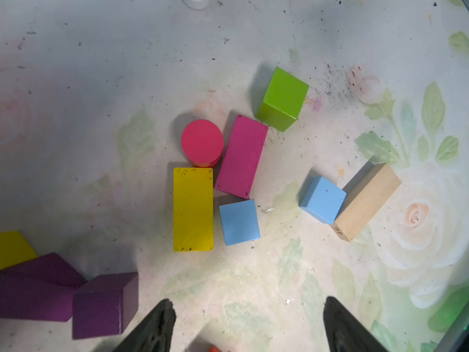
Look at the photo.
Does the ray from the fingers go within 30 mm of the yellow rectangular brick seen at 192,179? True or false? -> False.
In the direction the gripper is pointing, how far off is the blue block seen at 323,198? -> That'd be 83 mm.
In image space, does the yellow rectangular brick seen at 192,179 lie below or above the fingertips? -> In the picture, the yellow rectangular brick seen at 192,179 is above the fingertips.
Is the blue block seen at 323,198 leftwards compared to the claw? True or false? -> False.
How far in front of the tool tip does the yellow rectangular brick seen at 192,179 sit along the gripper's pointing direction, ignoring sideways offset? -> I'd say 72 mm.
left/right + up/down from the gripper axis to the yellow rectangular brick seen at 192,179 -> It's 41 mm to the left and 27 mm up.
